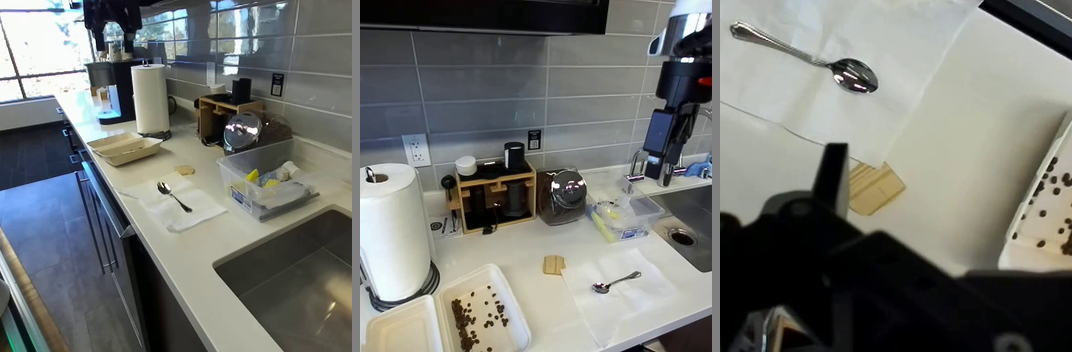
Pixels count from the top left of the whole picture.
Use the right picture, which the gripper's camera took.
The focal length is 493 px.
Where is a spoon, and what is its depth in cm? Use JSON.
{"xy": [833, 65], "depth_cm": 54.6}
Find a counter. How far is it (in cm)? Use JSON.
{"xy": [977, 150], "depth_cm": 59.9}
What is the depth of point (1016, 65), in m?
0.569
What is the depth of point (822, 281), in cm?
9.9
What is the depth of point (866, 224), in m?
0.622
